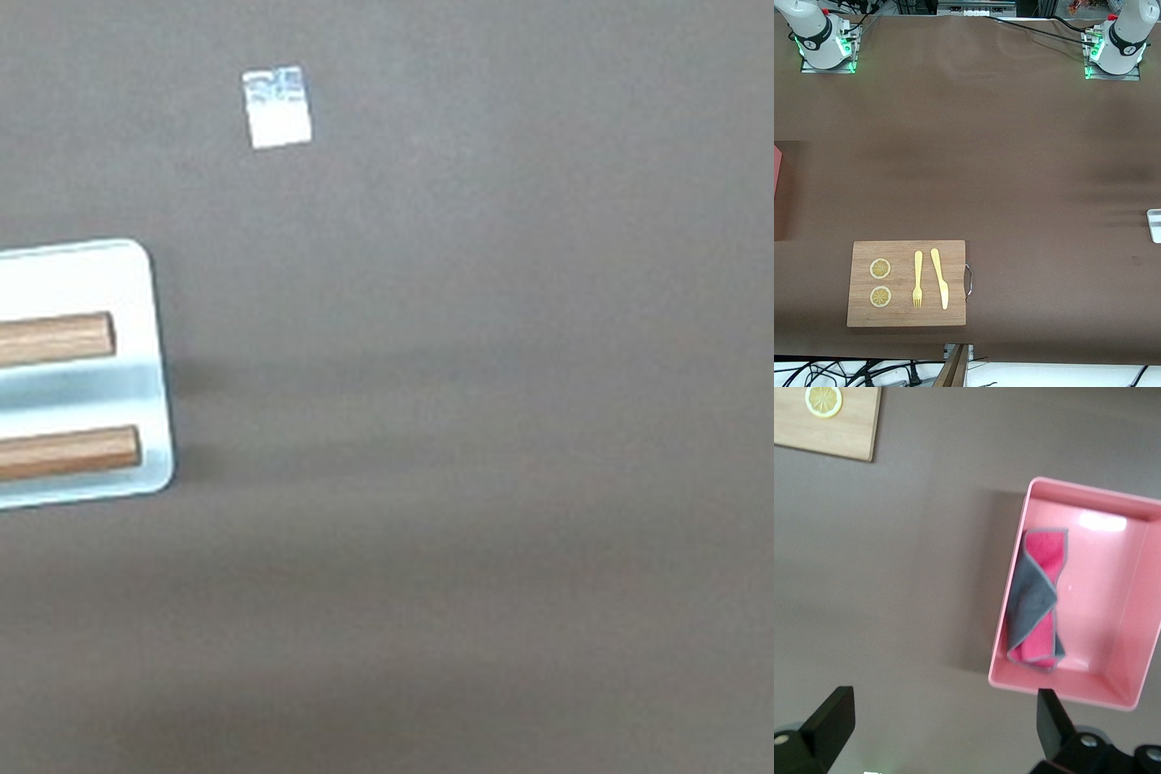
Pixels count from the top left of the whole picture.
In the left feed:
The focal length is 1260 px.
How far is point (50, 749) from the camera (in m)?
0.547
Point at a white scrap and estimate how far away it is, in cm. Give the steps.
Position in the image: (273, 115)
Edge pixels: (271, 68), (282, 148)
Span in the image = √((282 − 271)² + (148 − 68)²) = 81 px
Physical span ≈ 3.3 cm
Depth = focal length × physical span / span in the image = 1260 × 3.3 / 81 = 51.3 cm
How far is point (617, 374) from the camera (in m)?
0.536
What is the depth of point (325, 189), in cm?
52.5
